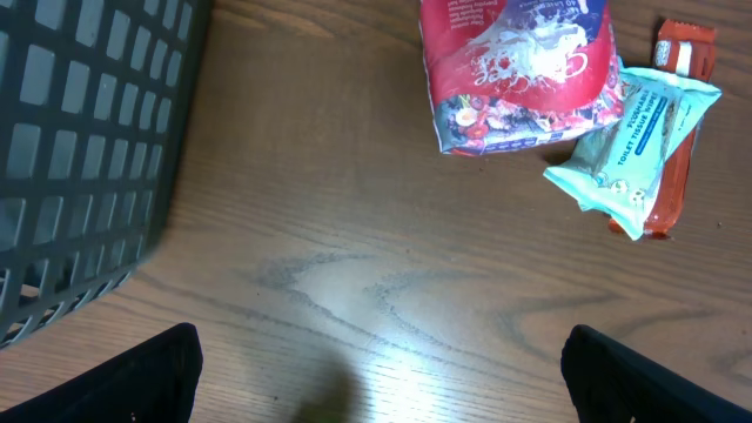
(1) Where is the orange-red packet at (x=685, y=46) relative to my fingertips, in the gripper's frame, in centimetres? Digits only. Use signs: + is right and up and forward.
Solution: (24.1, 5.8, 25.4)
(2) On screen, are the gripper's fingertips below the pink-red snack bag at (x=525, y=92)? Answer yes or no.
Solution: Yes.
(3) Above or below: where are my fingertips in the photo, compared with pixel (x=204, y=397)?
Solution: Above.
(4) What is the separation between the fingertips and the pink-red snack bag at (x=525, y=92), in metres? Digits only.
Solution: 0.233
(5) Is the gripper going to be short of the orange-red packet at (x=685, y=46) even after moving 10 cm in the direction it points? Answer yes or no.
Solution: Yes.
